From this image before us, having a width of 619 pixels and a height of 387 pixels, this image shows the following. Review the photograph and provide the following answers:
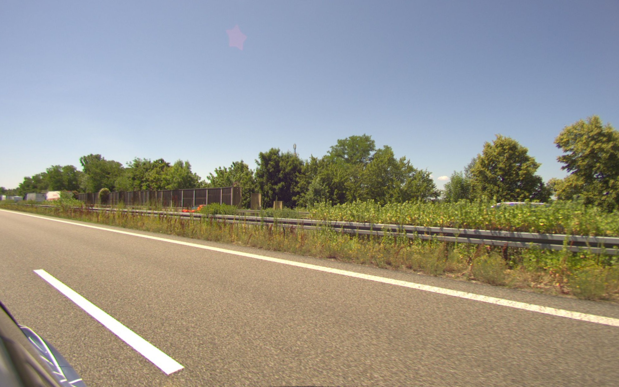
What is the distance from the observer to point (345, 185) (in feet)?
123

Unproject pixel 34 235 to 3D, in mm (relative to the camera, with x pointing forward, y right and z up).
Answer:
(13143, -11037, -1723)

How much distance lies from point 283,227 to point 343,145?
35.2m

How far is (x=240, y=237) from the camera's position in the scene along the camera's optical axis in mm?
11276

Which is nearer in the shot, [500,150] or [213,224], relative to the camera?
[213,224]

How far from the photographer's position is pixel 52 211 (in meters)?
31.0

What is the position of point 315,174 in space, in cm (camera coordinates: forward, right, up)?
(4284, 147, 229)

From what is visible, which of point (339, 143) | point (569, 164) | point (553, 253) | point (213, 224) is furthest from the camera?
point (339, 143)

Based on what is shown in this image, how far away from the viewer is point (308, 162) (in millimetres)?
44300

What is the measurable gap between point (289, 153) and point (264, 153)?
140 inches

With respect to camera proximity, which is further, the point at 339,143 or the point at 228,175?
the point at 228,175

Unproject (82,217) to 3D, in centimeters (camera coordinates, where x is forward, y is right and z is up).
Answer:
(2286, -1582, -174)

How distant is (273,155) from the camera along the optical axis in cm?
4671

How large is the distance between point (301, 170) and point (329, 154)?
602cm

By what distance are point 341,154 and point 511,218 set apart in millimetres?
38090

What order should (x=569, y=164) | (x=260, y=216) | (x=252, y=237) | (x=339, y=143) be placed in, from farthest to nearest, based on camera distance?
1. (x=339, y=143)
2. (x=569, y=164)
3. (x=260, y=216)
4. (x=252, y=237)

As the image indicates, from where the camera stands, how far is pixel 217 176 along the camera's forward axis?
58.5 metres

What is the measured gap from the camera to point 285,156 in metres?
46.6

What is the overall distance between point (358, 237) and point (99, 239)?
30.7ft

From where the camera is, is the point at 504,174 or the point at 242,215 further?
the point at 504,174

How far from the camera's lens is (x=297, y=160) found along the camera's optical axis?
4724 cm

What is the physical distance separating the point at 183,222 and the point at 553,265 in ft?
46.1

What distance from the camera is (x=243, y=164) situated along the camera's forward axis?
191 ft
